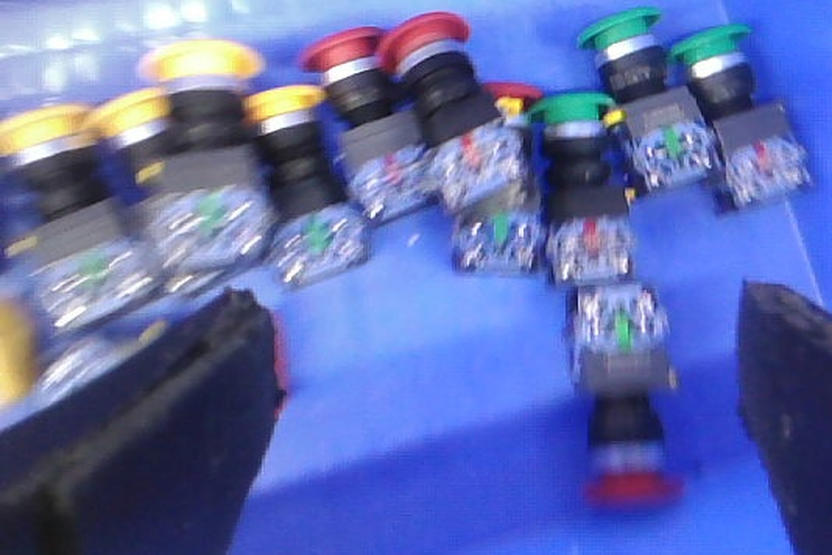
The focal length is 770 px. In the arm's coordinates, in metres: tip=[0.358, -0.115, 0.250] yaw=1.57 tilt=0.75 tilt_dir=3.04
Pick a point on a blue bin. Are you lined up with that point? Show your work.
Blue bin: pixel (427, 451)
Where the gripper would land if it went straight down: (429, 445)
Error right in the image ≈ -0.001 m
Error up in the image ≈ -0.002 m
Image right, in the arm's axes = (cos(yaw), sin(yaw)) = (cos(1.57), sin(1.57)) = (0.001, 1.000)
Image up, in the arm's axes = (-sin(yaw), cos(yaw)) = (-1.000, 0.001)
Move = error right · image right + error up · image up = -0.001 · (0.001, 1.000) + (-0.002) · (-1.000, 0.001) = (0.002, -0.001) m
Target = tip + move = (0.358, -0.115) + (0.002, -0.001) = (0.360, -0.116) m
Distance to move = √(0.002² + (-0.001)²) = 0.002 m
Lined up (within 0.02 m)? 0.002 < 0.02, so yes
